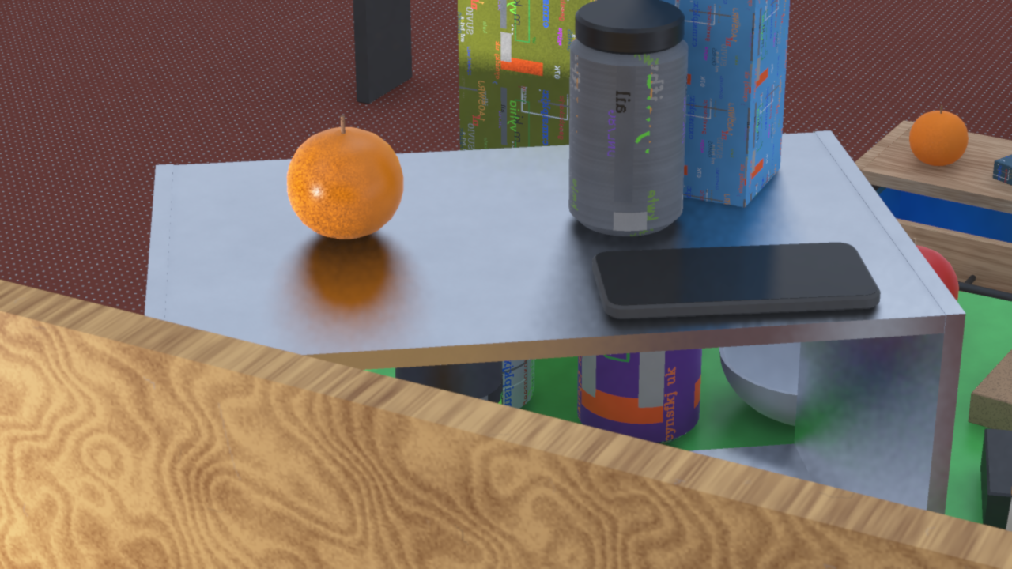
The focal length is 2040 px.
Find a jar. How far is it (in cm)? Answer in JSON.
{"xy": [627, 116], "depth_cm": 113.8}
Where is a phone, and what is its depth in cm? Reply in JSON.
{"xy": [733, 280], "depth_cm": 110.3}
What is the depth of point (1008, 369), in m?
1.49
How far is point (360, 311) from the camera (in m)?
1.09
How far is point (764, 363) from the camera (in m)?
1.52
